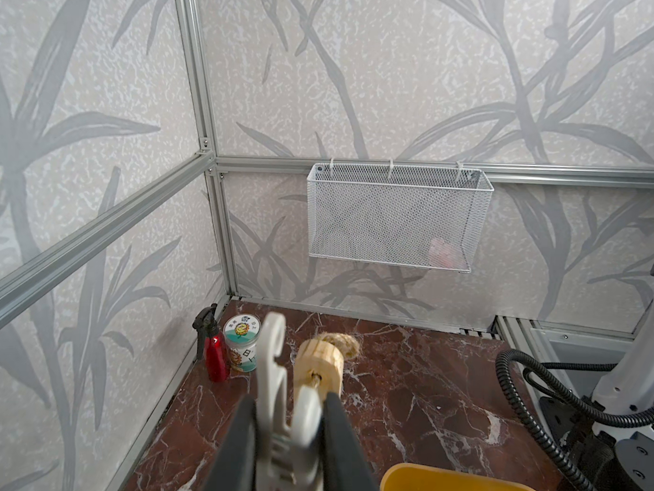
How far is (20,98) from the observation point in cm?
33.0

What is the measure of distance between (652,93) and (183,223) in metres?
0.920

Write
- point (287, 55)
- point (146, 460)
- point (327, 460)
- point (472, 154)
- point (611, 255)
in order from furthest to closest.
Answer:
point (611, 255), point (472, 154), point (287, 55), point (146, 460), point (327, 460)

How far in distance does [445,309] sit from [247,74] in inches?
29.22

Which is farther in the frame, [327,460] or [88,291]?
[88,291]

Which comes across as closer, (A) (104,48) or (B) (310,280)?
(A) (104,48)

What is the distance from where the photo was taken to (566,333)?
857 mm

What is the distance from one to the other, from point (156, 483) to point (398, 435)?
432 mm

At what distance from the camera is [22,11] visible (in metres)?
0.320

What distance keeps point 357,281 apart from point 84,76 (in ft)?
2.383

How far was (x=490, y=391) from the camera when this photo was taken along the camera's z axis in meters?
0.713

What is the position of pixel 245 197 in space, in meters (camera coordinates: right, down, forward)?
(-0.218, -0.119, 0.818)

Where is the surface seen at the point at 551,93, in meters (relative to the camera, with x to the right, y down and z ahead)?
(0.409, -0.266, 0.631)

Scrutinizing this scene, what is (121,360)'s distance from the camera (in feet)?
1.792

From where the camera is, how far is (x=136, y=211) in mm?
502

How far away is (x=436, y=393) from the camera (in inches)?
27.54

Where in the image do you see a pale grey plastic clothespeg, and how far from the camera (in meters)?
[275, 389], 0.085 meters

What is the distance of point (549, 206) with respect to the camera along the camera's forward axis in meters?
0.733
